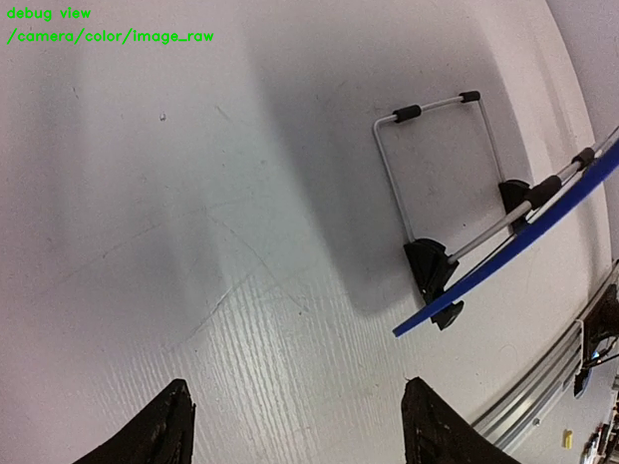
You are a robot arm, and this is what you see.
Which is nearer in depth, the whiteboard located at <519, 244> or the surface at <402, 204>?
whiteboard located at <519, 244>
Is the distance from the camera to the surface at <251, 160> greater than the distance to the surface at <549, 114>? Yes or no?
no
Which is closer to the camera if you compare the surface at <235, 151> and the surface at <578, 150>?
surface at <235, 151>
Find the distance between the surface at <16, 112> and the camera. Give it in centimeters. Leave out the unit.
14.3
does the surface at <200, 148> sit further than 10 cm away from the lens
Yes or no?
yes
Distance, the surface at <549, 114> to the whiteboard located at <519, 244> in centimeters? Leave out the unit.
44.9
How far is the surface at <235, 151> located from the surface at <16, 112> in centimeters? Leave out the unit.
14.7
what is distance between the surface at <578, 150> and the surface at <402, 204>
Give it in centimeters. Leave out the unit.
45.8
